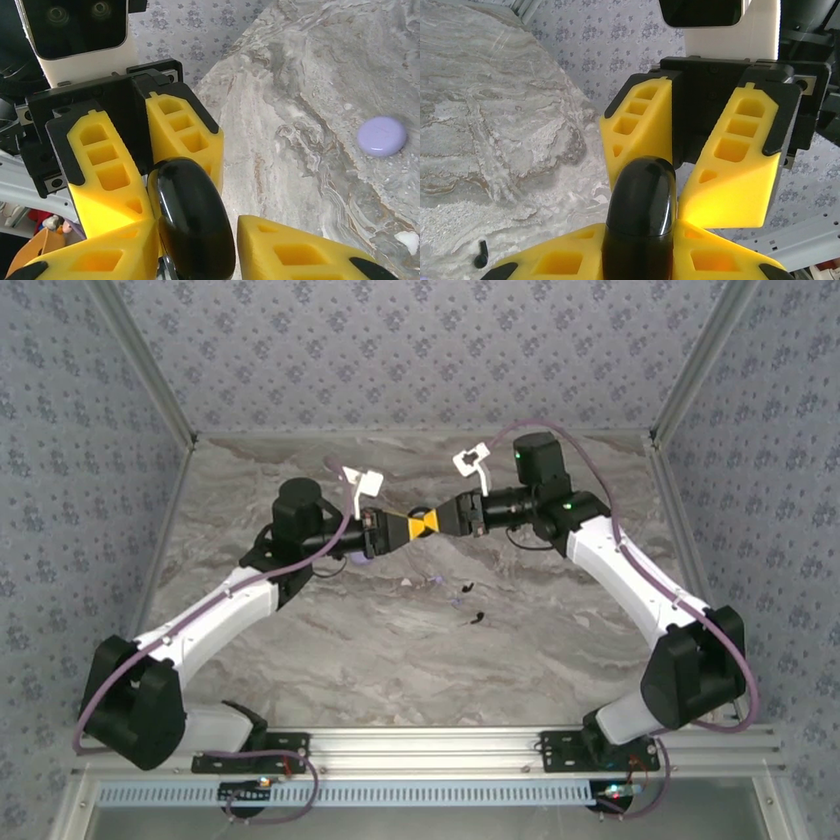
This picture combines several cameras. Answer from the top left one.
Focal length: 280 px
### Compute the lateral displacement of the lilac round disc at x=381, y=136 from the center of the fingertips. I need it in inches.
Maybe 8.5 inches to the right.

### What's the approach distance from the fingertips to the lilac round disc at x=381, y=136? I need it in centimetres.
Roughly 21.1 centimetres ahead of the tips.

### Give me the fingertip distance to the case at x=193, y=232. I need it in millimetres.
About 14 millimetres straight-line.

